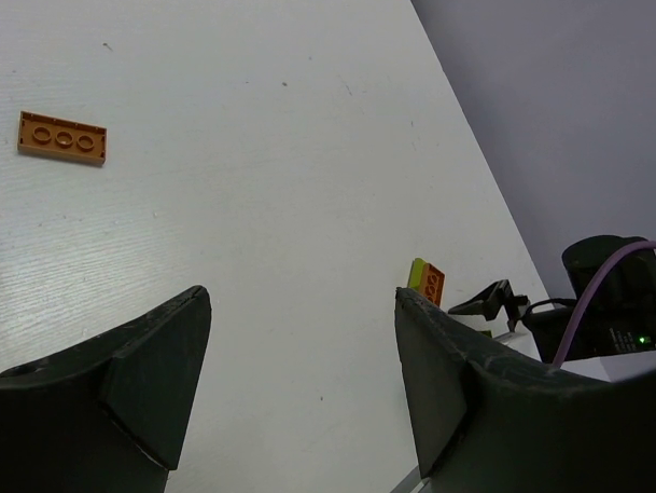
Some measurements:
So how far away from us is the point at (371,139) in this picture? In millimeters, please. 603
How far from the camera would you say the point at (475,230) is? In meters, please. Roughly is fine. 0.69
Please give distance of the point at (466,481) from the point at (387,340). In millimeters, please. 435
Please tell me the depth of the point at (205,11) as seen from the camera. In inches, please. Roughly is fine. 19
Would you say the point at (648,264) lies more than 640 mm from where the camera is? nope
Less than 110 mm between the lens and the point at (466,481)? yep
